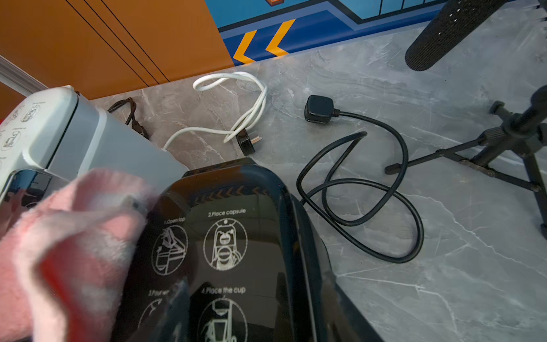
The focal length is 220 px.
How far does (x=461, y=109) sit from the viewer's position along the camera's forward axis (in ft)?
1.161

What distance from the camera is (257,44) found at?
50.6 cm

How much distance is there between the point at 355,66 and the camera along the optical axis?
0.437 m

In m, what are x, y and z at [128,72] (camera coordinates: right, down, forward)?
(-0.408, -0.256, 0.579)

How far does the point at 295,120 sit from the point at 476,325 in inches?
13.50

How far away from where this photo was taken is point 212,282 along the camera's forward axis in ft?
0.336

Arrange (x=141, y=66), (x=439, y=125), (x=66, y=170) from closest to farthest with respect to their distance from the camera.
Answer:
(x=66, y=170) → (x=439, y=125) → (x=141, y=66)

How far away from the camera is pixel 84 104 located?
244 millimetres

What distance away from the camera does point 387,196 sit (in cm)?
29.6

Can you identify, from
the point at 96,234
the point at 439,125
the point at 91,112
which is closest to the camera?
the point at 96,234

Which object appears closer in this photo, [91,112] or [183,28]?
[91,112]

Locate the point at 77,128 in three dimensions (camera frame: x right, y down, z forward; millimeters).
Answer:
(-222, -45, 230)

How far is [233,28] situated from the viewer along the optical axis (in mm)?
472

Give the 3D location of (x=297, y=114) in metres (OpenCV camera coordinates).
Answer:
(0.043, -0.102, 0.426)

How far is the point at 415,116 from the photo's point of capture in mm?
366

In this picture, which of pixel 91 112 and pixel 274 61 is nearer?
pixel 91 112

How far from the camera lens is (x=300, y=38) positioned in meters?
0.497

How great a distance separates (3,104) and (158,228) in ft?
2.759

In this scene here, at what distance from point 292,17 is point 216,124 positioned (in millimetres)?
261

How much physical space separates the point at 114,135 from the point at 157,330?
0.926 ft

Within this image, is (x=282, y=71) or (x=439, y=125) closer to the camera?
(x=439, y=125)

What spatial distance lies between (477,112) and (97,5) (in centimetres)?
71.5

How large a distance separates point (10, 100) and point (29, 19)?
0.272m
